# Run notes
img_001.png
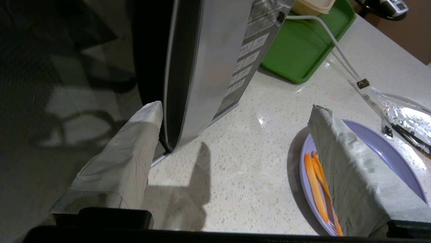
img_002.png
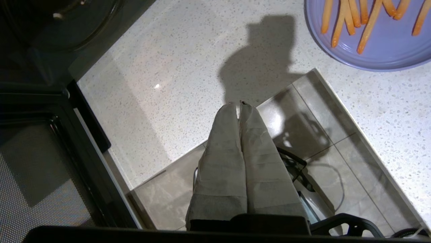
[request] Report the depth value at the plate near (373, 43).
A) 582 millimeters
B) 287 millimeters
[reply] B
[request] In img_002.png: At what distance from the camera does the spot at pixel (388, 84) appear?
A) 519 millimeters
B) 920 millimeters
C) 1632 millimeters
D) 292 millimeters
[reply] D
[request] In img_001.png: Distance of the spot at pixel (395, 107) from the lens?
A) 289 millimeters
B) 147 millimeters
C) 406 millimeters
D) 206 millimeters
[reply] C
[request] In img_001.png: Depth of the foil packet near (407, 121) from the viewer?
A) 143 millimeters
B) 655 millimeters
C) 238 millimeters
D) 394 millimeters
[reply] D
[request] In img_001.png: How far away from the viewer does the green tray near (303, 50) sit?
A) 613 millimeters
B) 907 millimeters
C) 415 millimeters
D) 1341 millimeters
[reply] C
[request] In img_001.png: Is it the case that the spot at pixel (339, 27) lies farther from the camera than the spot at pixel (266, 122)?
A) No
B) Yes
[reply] B
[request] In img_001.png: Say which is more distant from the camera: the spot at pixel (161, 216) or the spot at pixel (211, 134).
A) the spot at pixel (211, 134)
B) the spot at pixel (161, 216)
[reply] A
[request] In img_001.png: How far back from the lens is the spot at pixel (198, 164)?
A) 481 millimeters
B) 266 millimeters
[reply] B
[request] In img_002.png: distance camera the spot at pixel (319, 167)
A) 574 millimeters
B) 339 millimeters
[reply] B
